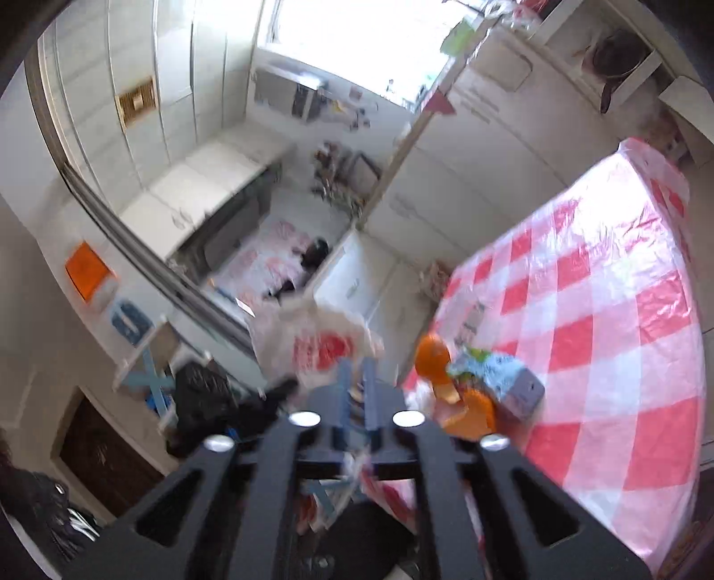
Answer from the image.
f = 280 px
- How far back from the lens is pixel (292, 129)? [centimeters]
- 194.3 centimeters
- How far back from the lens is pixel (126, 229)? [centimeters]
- 72.5 centimeters
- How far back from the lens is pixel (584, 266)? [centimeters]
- 24.2 centimeters
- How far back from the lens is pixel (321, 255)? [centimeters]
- 187.5 centimeters
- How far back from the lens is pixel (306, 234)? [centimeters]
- 227.1 centimeters
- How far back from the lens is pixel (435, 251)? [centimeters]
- 161.1 centimeters
